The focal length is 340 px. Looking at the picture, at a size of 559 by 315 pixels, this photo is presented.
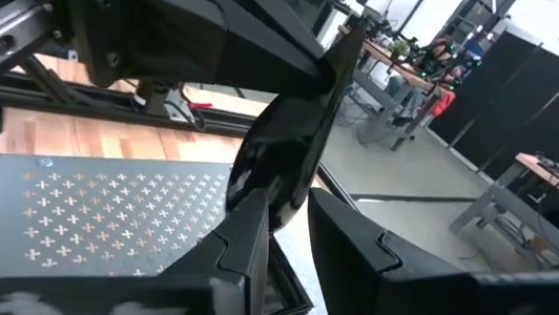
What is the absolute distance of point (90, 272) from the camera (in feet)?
0.648

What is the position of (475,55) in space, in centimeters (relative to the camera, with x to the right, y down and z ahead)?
(251.1, -131.7, 444.3)

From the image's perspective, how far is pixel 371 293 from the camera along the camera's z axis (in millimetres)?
63

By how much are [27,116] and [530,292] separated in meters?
0.590

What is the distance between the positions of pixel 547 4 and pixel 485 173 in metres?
2.182

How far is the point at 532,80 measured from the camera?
172.07 inches

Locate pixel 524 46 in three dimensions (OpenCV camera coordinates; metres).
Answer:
(3.086, -1.398, 4.377)

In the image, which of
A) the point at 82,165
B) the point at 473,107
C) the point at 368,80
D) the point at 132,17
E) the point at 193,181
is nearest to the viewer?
the point at 132,17

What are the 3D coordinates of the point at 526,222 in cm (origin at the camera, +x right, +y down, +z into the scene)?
(188.1, 49.1, 268.5)

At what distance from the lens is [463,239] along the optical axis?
3010mm

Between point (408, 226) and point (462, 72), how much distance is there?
8.738 ft

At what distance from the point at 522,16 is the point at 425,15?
46.49 inches

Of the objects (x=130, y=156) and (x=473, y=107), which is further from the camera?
(x=473, y=107)

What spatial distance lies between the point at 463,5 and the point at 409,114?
1630 mm

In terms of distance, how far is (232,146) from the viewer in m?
0.690

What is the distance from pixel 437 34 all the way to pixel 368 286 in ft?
16.199

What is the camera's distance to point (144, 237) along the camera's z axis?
0.235m

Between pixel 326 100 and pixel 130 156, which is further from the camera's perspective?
pixel 130 156

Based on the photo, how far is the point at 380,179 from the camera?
322.3cm

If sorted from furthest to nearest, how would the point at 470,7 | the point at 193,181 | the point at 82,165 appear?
the point at 470,7
the point at 193,181
the point at 82,165

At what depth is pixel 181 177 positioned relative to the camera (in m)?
0.300

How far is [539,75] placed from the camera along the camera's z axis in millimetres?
4322

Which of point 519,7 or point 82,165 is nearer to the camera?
point 82,165
